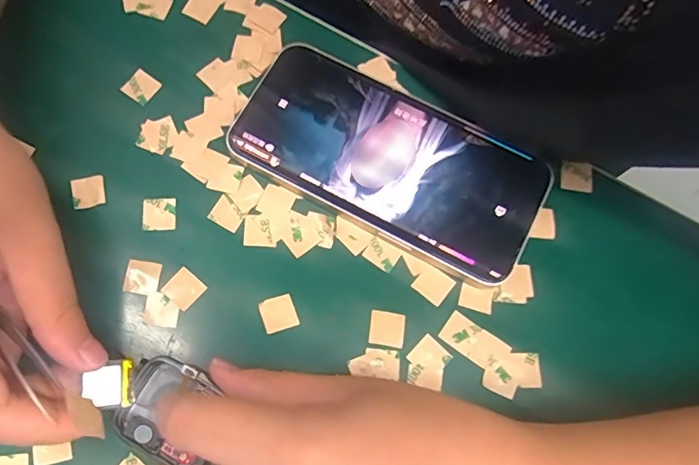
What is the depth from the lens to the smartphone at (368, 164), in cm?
24.5
